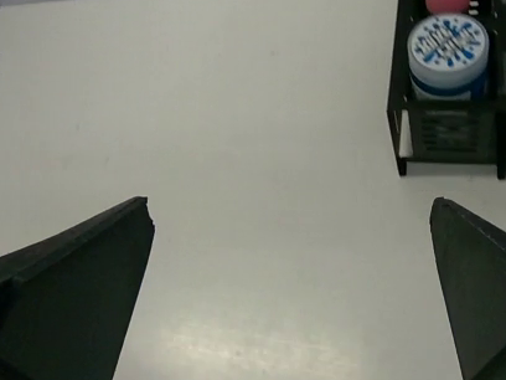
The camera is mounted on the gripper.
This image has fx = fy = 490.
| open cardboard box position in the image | not in this picture |
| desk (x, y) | (149, 101) |
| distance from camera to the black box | 46.0 centimetres |
